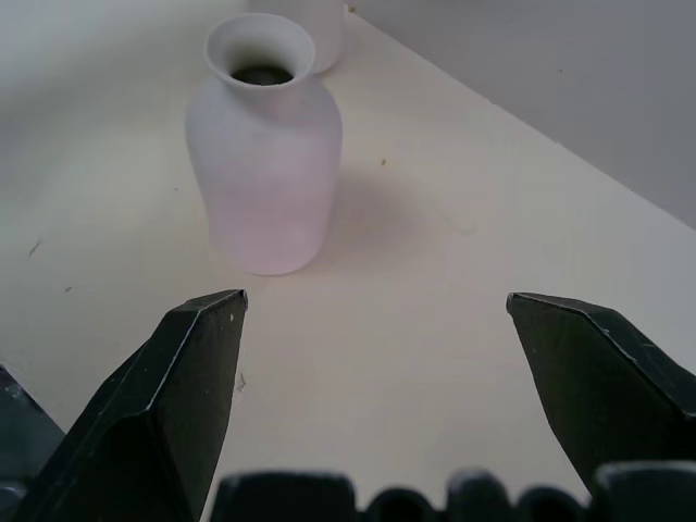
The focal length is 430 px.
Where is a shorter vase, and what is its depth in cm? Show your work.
Position in the image: (265, 163)
Edges: (187, 144), (342, 144)
Apparent size = 342 - 187 = 155 px
Actual size ≈ 7.6 cm
Depth = focal length × actual size / apparent size = 430 × 7.6 / 155 = 21.1 cm
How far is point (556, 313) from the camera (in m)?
0.084
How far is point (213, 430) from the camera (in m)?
0.077
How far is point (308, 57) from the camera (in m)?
0.182
